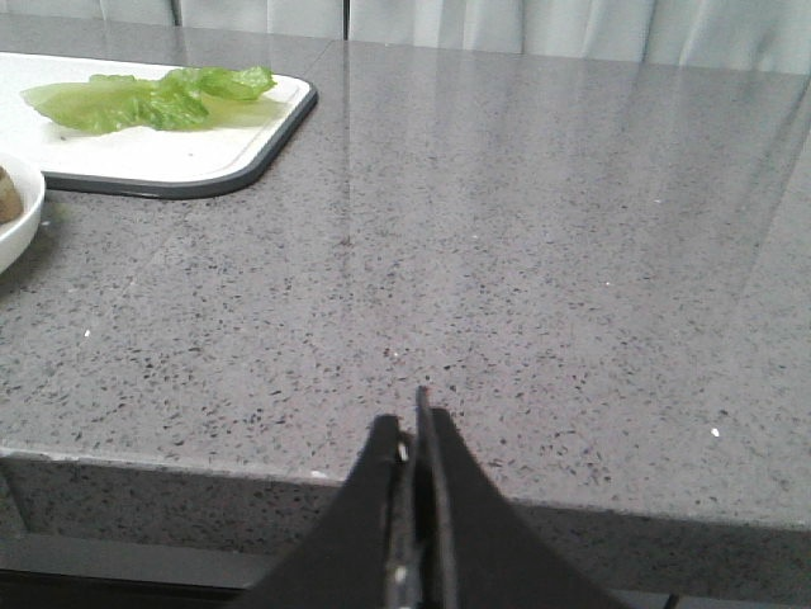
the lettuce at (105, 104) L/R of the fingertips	left
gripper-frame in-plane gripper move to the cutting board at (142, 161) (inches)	6.1 to the left; 0.5 up
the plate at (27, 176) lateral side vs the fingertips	left
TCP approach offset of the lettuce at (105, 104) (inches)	12.6
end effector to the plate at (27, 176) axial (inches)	8.1
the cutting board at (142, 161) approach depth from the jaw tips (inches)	10.5
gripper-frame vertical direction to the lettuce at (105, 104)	up
